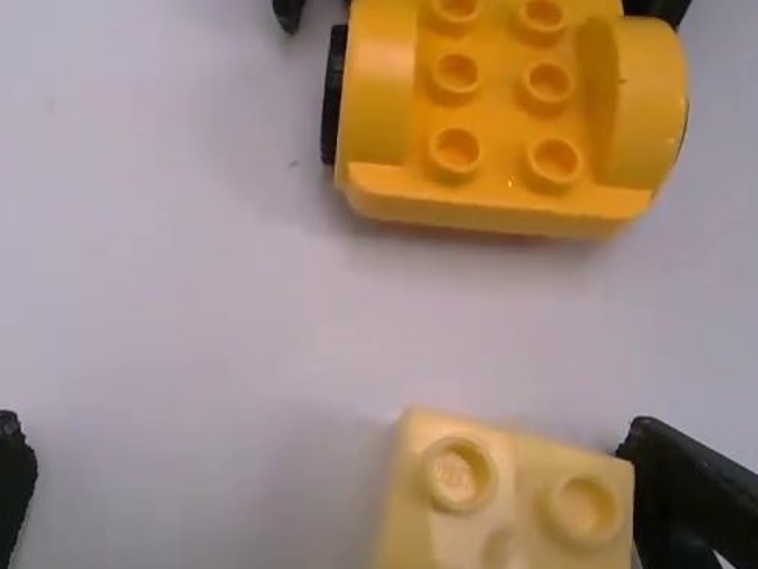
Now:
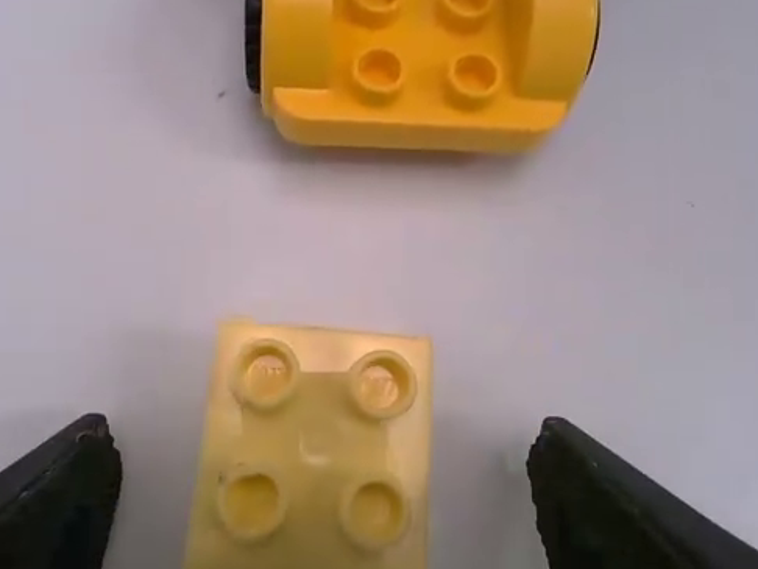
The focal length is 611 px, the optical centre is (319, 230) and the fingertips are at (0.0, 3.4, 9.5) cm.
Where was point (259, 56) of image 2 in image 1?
[336, 131]
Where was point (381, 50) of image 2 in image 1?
[459, 130]
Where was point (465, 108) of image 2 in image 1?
[544, 192]
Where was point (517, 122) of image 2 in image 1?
[598, 209]
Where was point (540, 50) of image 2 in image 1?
[624, 139]
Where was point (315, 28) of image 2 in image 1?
[394, 106]
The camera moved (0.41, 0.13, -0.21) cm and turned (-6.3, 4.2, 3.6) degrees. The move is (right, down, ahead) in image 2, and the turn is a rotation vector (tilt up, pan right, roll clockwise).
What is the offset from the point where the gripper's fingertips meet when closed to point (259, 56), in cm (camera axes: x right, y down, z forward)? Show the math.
In image 1: (336, 131)
Lens distortion: small
With the camera's turn undone = (336, 131) rotated by (6.3, -4.2, -3.6) degrees = (282, 61)
Disparity in x = 282 - 259 = 23 px
Pixels from centre = 282 - 319 = -37 px
Depth = (focal length × move right - pixels from centre × move ahead) / disparity = (611 × 0.41 - (-37) × (-0.21)) / 23 = (250.51 - 7.77) / 23 = 242.74 / 23 = 10.6 cm
Right of the camera = (x - centre x) × depth / focal length = (259 - 319) × 10.6 / 611 = -1.0 cm
Down from the camera = (y - centre y) × depth / focal length = (56 - 230) × 10.6 / 611 = -3.0 cm
Offset = (right, down, depth) - fingertips = (-1.0, -3.0, 10.6) - (0.0, 3.4, 9.5) = (-1.0, -6.4, 1.1) cm
Is that point where the fingertips would close? no
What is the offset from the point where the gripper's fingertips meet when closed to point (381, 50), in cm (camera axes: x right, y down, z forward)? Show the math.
In image 1: (459, 130)
Lens distortion: small
With the camera's turn undone = (459, 130) rotated by (6.3, -4.2, -3.6) degrees = (407, 54)
Disparity in x = 407 - 381 = 26 px
Pixels from centre = 407 - 319 = 88 px
Depth = (focal length × move right - pixels from centre × move ahead) / disparity = (611 × 0.41 - 88 × (-0.21)) / 26 = (250.51 - (-18.48)) / 26 = 268.99 / 26 = 10.3 cm
Right of the camera = (x - centre x) × depth / focal length = (381 - 319) × 10.3 / 611 = 1.0 cm
Down from the camera = (y - centre y) × depth / focal length = (50 - 230) × 10.3 / 611 = -3.0 cm
Offset = (right, down, depth) - fingertips = (1.0, -3.0, 10.3) - (0.0, 3.4, 9.5) = (1.0, -6.4, 0.8) cm
Is that point where the fingertips would close? no
